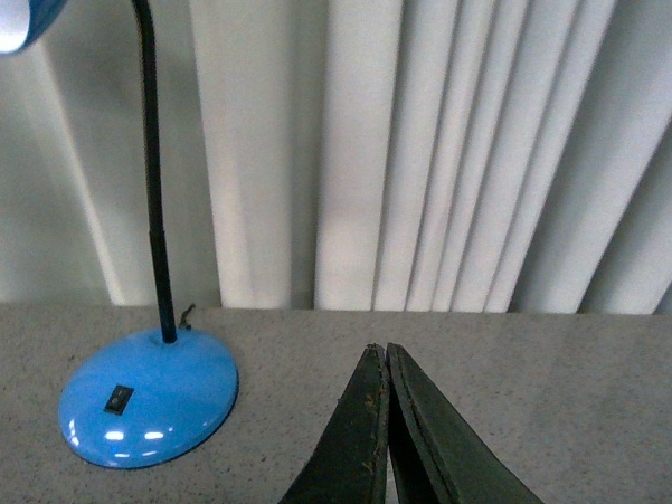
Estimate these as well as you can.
Query: Between the point at (x=233, y=141) and the point at (x=375, y=475), what's the distance, in inches? Number only.
Result: 13
Query: How far into the scene is the point at (x=361, y=63), counting from the camera, in inches? Number only.
Result: 13
Query: Determine the distance from the point at (x=522, y=231) to the point at (x=303, y=439). Give it in inches. Number only.
Result: 11
Query: Could you check which is nearer to the camera, the point at (x=375, y=475) or the point at (x=303, y=439)?
Result: point at (x=375, y=475)
Query: Give me the depth of the point at (x=270, y=439). Give it in inches. Number only.
Result: 13
